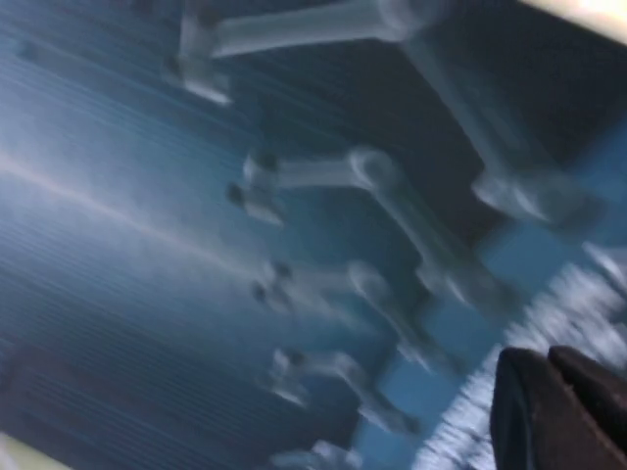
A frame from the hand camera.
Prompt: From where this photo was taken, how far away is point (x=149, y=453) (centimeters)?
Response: It's about 26.2 centimeters away.

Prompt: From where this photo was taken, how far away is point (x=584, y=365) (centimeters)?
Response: Depth: 10.2 centimeters.

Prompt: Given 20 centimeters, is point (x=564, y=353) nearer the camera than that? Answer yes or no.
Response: yes

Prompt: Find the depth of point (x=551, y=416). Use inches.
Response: Close to 3.3 inches.

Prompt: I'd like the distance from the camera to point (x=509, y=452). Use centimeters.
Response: Roughly 10.2 centimeters from the viewpoint.

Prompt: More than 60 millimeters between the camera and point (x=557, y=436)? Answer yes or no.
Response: yes

